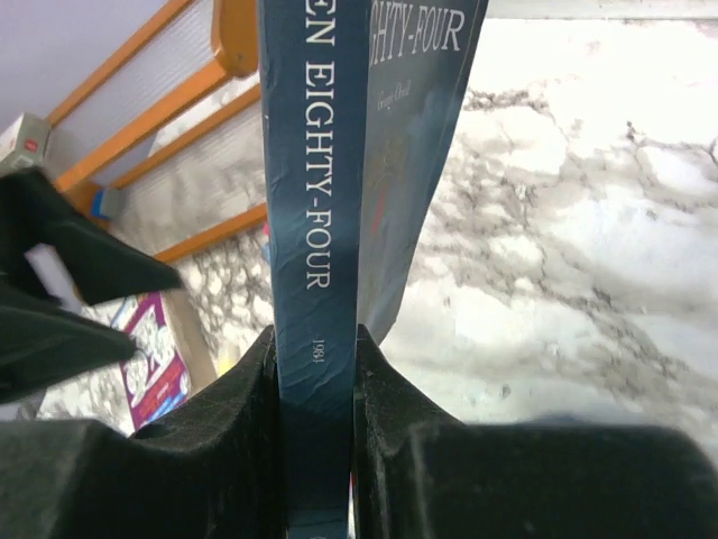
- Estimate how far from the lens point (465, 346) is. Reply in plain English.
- The z-distance from the camera to point (465, 346) is 37.4 centimeters.
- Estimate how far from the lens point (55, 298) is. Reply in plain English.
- The z-distance from the camera to point (55, 298) is 33.3 centimeters.
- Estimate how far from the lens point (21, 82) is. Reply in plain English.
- The z-distance from the camera to point (21, 82) is 61.1 centimeters.
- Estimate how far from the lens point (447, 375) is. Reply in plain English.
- The z-distance from the camera to point (447, 375) is 37.7 centimeters.
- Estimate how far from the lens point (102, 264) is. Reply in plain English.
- The z-distance from the camera to point (102, 264) is 31.1 centimeters.
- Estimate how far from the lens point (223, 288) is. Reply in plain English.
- The z-distance from the camera to point (223, 288) is 55.9 centimeters.
